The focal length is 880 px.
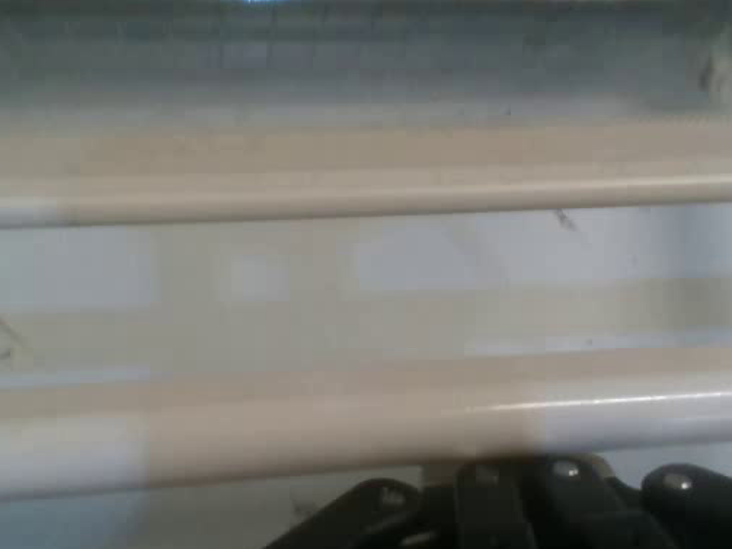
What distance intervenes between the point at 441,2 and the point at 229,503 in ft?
0.760

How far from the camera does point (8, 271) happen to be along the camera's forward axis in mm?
316

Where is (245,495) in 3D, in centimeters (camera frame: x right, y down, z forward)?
(-4.1, 7.5, 29.4)

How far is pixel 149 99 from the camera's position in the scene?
378 millimetres

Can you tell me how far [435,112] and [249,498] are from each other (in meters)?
0.184

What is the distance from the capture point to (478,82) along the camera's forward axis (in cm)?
39.2

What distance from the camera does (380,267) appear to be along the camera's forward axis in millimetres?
341

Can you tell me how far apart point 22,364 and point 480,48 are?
236mm

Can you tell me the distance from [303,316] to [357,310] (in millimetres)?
21

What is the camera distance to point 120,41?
1.239 ft

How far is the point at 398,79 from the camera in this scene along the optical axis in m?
0.387

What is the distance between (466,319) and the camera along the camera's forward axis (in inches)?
13.19

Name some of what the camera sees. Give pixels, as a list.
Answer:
- handle (336, 425)

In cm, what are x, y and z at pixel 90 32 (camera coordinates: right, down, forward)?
(-11.6, -10.2, 37.5)

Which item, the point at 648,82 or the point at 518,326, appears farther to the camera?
the point at 648,82

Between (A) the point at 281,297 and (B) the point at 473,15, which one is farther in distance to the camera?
(B) the point at 473,15

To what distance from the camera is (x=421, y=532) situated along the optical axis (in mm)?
130
